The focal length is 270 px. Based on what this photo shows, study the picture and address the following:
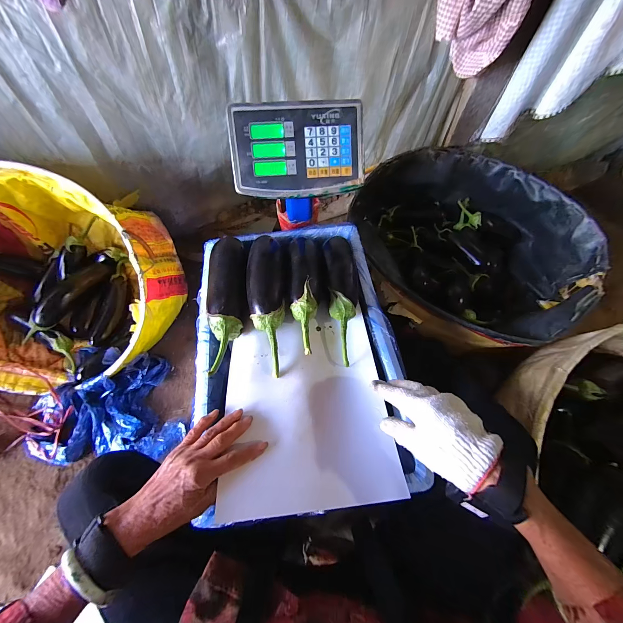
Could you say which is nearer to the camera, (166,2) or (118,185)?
(166,2)

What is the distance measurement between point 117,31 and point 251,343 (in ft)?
2.218

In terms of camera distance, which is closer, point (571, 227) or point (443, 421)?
point (443, 421)

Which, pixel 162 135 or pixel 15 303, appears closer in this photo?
pixel 162 135

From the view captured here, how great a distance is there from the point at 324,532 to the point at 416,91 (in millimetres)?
1118

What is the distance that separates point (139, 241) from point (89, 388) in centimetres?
38.8

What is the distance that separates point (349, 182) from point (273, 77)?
0.395 metres

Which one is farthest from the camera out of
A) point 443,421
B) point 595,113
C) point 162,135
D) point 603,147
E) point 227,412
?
point 603,147

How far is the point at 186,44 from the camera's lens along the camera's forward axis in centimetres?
57.5

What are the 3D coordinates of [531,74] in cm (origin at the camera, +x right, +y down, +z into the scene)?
(48.4, -52.3, 59.9)

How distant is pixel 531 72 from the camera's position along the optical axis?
59.7 cm

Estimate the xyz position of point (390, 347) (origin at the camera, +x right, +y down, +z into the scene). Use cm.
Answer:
(14.1, 6.4, 48.5)

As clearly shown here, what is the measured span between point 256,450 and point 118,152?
821 millimetres

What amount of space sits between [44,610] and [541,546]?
44.5 centimetres

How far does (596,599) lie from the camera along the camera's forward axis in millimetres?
223

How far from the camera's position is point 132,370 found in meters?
0.704

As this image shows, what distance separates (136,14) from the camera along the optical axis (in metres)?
0.524

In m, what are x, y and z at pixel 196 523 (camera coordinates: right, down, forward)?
(-0.155, 0.285, 0.365)

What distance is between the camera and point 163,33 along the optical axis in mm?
553

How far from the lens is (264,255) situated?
0.538m

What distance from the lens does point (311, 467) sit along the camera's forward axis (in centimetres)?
36.8

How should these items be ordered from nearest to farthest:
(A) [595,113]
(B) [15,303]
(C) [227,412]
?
(C) [227,412]
(B) [15,303]
(A) [595,113]

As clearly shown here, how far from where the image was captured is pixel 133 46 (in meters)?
0.558
